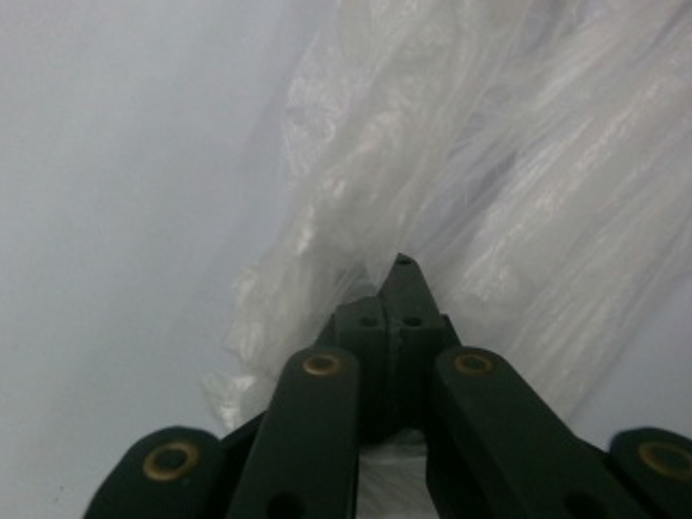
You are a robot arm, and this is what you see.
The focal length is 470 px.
**Question:** which one is more distant point 3,262 or point 288,254
**Answer:** Point 3,262

**Question:** point 81,466 vs point 277,422, which is further away
**Answer:** Point 81,466

**Question:** Tell me the distance from the viewpoint to point 63,303. Answer in m.
**Answer:** 0.134 m

**Question:** In the actual world, point 288,254 is how far from point 63,303, in m?
**Answer:** 0.073 m

